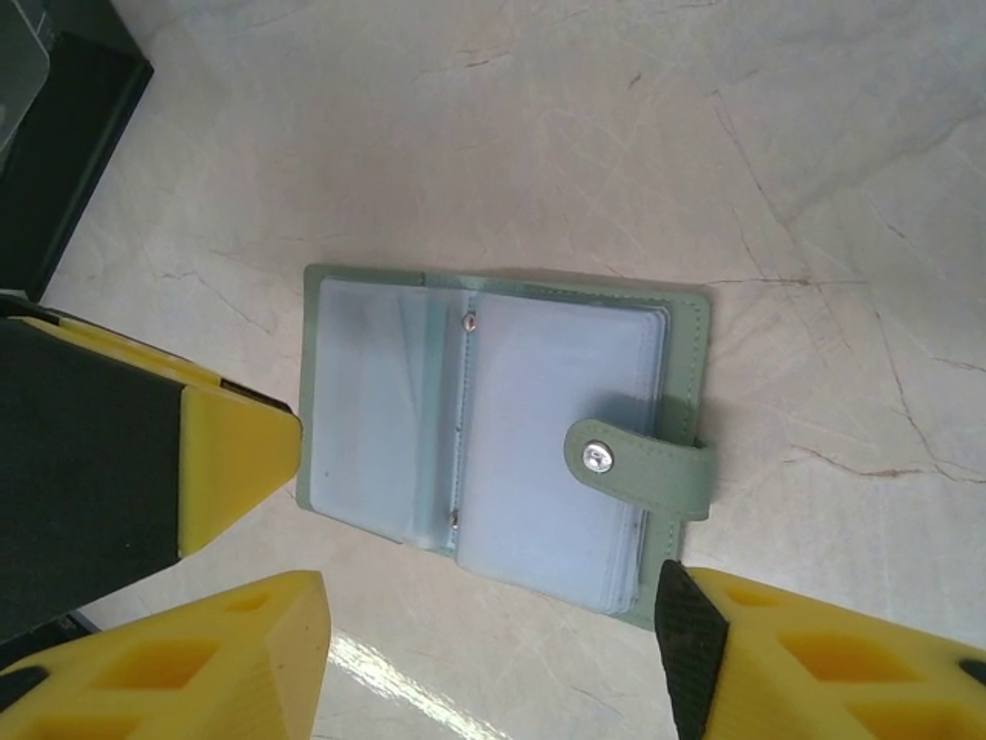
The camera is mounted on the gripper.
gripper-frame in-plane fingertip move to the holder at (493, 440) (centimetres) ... right: 0.1 / down: 3.8
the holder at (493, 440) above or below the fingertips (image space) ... above
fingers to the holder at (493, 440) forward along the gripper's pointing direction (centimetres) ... 10.4
